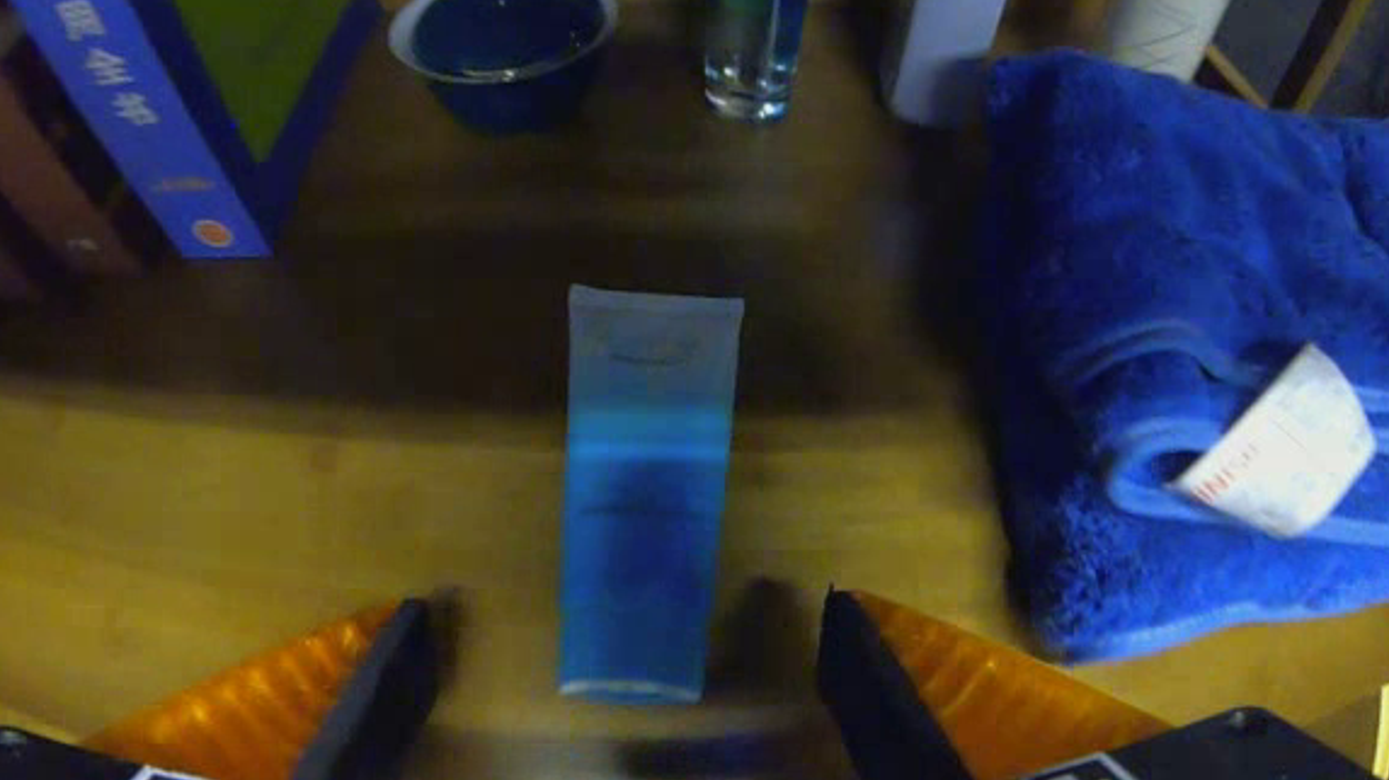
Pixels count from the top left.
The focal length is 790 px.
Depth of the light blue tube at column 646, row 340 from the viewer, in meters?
About 0.209m
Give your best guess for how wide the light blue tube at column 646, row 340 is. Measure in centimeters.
About 3.5cm
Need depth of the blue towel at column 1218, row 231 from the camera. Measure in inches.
About 5.5in
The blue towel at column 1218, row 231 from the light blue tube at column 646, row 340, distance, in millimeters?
About 147mm
